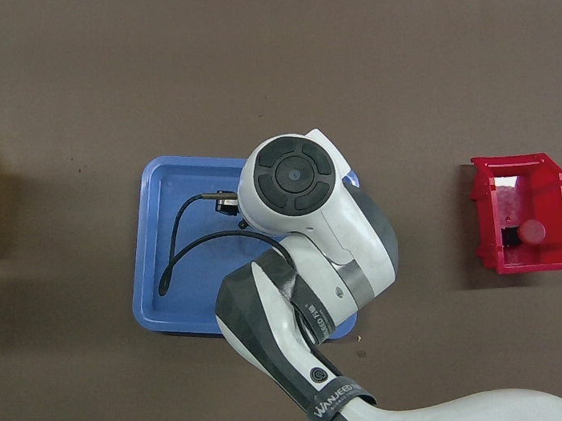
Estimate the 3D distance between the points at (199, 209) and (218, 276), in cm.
10.9
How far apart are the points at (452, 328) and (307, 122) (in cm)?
39.2
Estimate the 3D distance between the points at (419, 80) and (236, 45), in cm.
30.0
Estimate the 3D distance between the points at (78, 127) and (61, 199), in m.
0.119
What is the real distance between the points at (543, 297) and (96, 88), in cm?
77.4
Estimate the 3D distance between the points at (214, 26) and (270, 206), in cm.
54.1
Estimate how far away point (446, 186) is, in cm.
86.5
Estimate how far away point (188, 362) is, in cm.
83.6
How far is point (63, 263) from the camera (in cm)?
84.9
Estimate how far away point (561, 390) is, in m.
0.825
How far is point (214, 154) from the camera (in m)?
0.873
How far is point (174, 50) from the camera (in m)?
0.889
